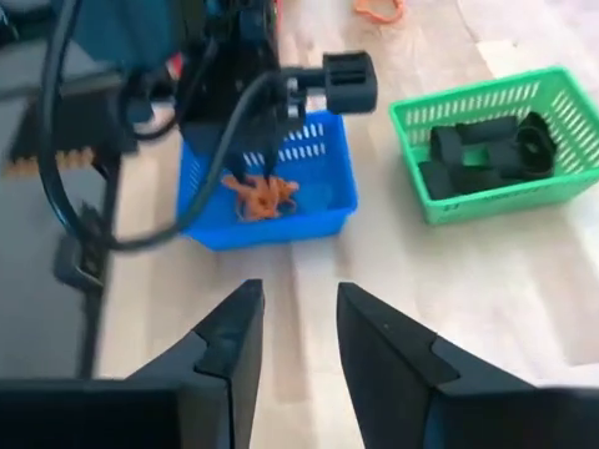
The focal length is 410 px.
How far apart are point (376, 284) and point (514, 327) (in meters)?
0.106

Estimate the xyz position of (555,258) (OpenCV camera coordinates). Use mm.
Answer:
(206, 28, 343)

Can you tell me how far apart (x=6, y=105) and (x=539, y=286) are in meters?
2.309

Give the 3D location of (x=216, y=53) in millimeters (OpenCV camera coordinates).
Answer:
(-51, -104, 243)

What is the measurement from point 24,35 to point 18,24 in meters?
0.017

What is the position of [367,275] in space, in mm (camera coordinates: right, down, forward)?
(58, 44, 355)

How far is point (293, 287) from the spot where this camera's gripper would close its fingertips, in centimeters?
25.0

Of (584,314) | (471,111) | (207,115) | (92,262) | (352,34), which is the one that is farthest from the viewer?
(352,34)

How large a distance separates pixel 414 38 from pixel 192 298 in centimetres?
39.4

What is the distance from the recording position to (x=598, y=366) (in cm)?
30.2

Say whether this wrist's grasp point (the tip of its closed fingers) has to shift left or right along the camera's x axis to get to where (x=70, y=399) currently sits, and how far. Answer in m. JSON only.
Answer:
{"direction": "left", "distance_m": 0.020}

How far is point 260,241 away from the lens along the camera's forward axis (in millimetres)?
367

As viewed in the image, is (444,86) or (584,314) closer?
(584,314)

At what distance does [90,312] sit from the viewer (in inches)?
14.44

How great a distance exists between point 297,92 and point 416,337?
222 mm

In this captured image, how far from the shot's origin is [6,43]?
605 millimetres

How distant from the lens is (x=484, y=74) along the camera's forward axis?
45.1cm

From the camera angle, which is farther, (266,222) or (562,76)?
(562,76)

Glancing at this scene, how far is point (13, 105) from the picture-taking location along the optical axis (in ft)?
6.051

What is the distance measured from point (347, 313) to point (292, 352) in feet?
0.820

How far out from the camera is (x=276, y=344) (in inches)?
13.14

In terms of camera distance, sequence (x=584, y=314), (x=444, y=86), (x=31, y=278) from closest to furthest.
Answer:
(x=584, y=314), (x=444, y=86), (x=31, y=278)

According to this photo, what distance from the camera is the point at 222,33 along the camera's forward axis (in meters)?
0.233

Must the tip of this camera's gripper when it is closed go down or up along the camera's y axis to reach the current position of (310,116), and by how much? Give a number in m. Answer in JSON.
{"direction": "up", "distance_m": 0.119}

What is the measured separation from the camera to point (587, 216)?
0.358 meters

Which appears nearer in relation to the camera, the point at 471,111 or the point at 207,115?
the point at 207,115

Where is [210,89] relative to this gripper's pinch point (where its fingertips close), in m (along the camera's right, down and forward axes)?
(-0.057, -0.104, 0.140)
